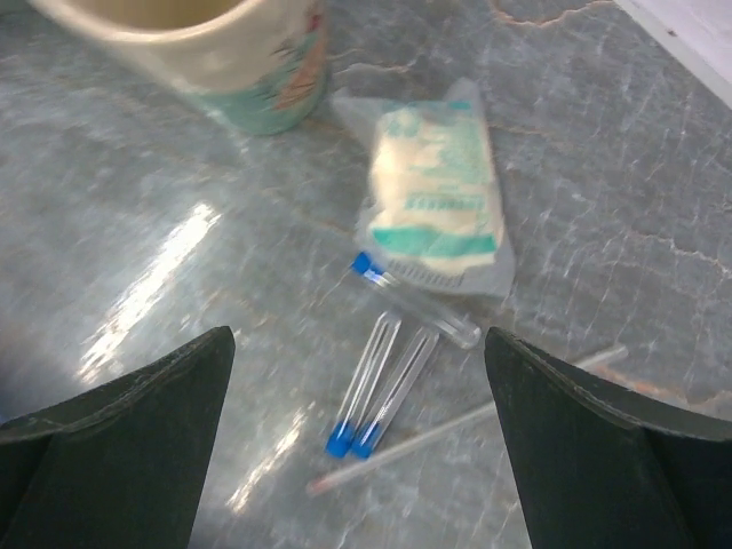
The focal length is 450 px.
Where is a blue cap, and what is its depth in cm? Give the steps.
Position in the image: (341, 437)
Endpoints: (332, 456), (348, 424)
Span in the image = √((348 − 332)² + (456 − 424)²) = 36 px
True span ≈ 2.0 cm
Depth = focal length × true span / span in the image = 450 × 2.0 / 36 = 25.0 cm
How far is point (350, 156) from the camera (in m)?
0.256
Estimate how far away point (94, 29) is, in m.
0.122
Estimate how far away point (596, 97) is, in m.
0.256
